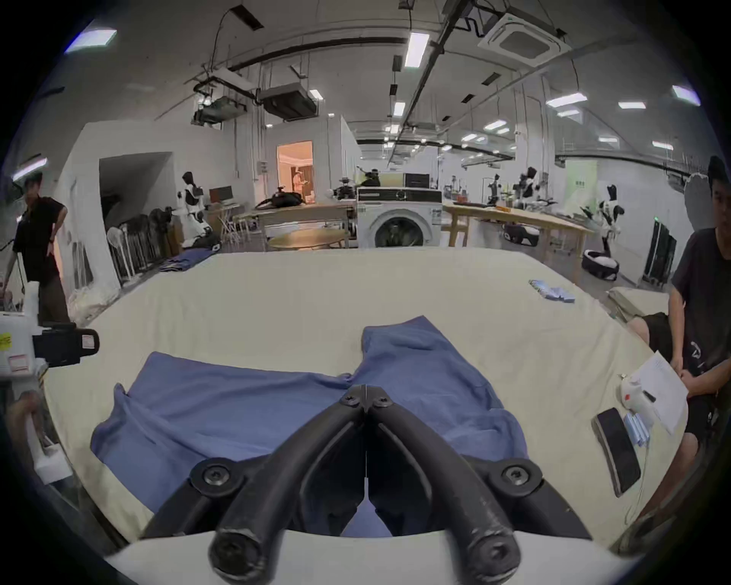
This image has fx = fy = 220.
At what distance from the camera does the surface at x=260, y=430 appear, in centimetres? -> 23
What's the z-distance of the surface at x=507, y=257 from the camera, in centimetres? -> 88
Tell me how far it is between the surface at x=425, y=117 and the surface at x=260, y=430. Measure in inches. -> 370
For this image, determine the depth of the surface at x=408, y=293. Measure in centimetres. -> 57
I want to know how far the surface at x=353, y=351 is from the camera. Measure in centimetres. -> 37
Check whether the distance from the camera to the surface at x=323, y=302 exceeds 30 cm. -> yes
